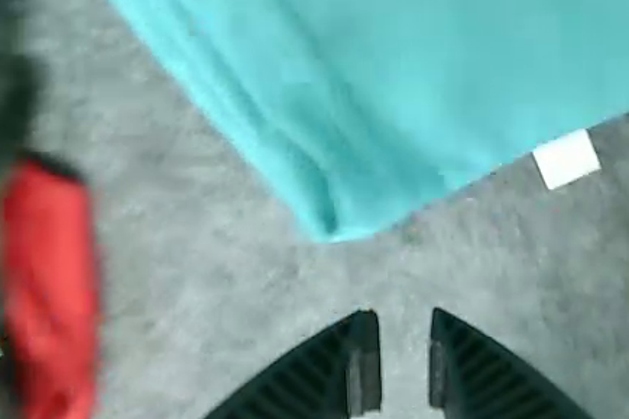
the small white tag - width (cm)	1.5
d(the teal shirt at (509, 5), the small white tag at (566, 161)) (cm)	4.4
